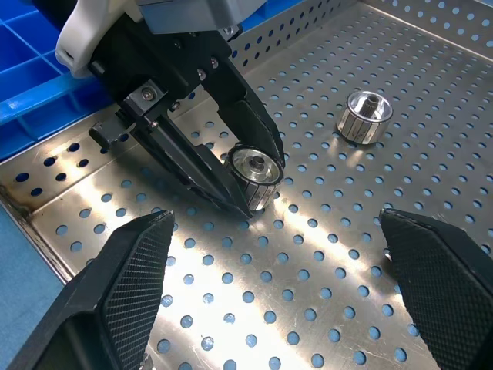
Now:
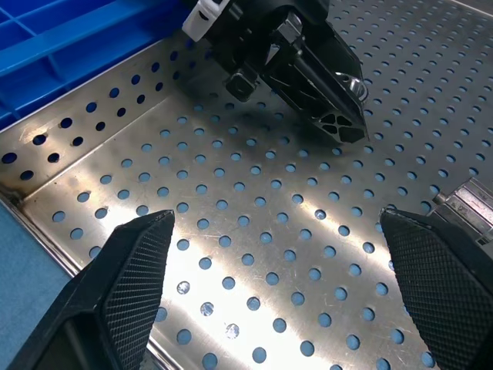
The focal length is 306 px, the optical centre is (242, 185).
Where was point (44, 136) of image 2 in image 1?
[54, 159]
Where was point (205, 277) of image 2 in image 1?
[187, 292]
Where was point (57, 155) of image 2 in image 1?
[64, 174]
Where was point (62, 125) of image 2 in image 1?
[70, 149]
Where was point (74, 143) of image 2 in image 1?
[80, 165]
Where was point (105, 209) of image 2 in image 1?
[103, 225]
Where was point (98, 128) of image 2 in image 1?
[102, 151]
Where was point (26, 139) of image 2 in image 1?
[38, 160]
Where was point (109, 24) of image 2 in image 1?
hidden
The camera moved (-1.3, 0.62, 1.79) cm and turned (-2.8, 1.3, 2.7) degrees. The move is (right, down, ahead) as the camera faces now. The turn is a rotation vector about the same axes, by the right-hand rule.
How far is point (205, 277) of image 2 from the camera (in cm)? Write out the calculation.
In image 1: (187, 292)
Lens distortion: small
Without the rotation = (187, 292) rotated by (2.8, -1.3, -2.7) degrees = (185, 278)
Shift in x = 185 - 205 = -20 px
Pixels from centre = 185 - 242 = -57 px
Depth = (focal length * move right - pixels from centre * move ahead) / shift = (306 * (-1.3) - (-57) * 1.79) / (-20) = (-397.8 - (-102.03)) / (-20) = -295.77 / (-20) = 14.8 cm
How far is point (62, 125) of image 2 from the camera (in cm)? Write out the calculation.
In image 1: (70, 149)
Lens distortion: small
Without the rotation = (70, 149) rotated by (2.8, -1.3, -2.7) degrees = (58, 142)
Shift in y = 142 - 125 = 17 px
Pixels from centre = 142 - 185 = -43 px
Depth = (focal length * move down - pixels from centre * move ahead) / shift = (306 * 0.62 - (-43) * 1.79) / 17 = (189.72 - (-76.97)) / 17 = 266.69 / 17 = 15.7 cm
